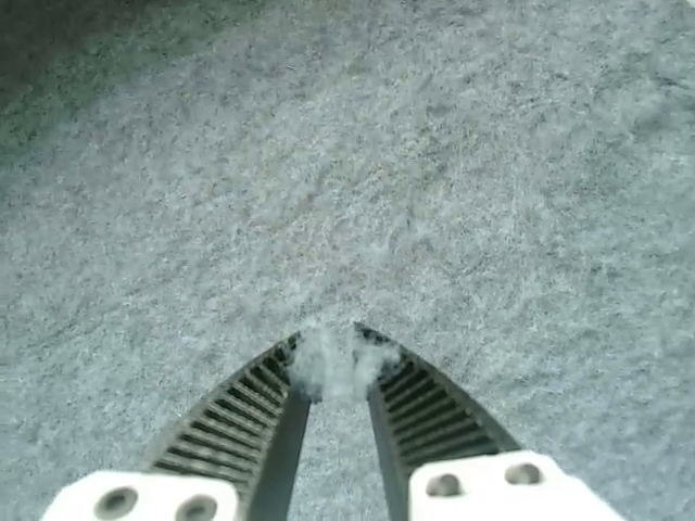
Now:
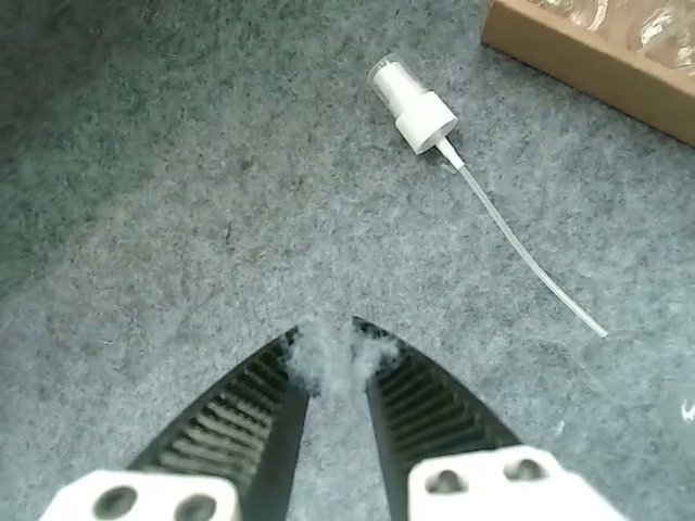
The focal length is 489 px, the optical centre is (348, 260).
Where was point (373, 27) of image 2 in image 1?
out of view
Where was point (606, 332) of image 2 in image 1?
out of view
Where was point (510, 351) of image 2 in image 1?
[667, 105]
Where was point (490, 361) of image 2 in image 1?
[644, 112]
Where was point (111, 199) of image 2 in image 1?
out of view
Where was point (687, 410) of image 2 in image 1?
out of view
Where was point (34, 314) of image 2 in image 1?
[234, 37]
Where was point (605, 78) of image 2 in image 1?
out of view
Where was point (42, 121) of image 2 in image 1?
out of view
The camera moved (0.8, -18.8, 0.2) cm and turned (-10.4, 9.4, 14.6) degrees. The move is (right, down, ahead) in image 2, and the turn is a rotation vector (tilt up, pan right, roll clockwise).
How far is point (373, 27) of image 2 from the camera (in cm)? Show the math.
Same point in image 1: out of view, so can't triangulate
Depth by eye: about 23.3 cm
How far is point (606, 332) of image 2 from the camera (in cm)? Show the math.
Same point in image 1: out of view, so can't triangulate
Depth by eye: about 22.4 cm
